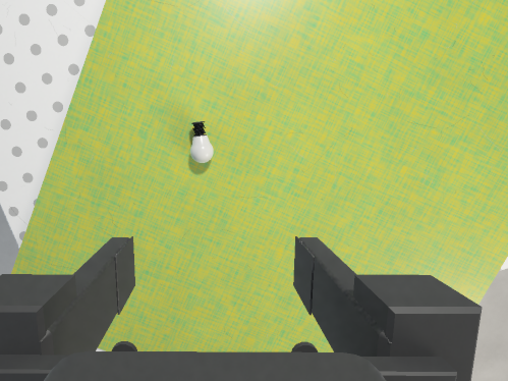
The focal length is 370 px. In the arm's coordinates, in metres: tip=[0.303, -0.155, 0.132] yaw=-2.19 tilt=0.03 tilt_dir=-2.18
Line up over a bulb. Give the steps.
Bulb: pixel (201, 144)
Going straight down, the gripper lands at: (207, 195)
Error right in the image ≈ -0.006 m
Error up in the image ≈ 0.046 m
Image right, in the arm's axes = (cos(yaw), sin(yaw)) = (cos(-2.19), sin(-2.19)) = (-0.580, -0.814)
Image up, in the arm's axes = (-sin(yaw), cos(yaw)) = (0.814, -0.580)
Move = error right × image right + error up × image up = -0.006 × (-0.580, -0.814) + 0.046 × (0.814, -0.580) = (0.041, -0.022) m
Goal = tip + move = (0.303, -0.155) + (0.041, -0.022) = (0.344, -0.177) m
Length of the move = √(0.041² + (-0.022)²) = 0.047 m
Lined up already (within 0.02 m)? 0.047 ≥ 0.02, so no
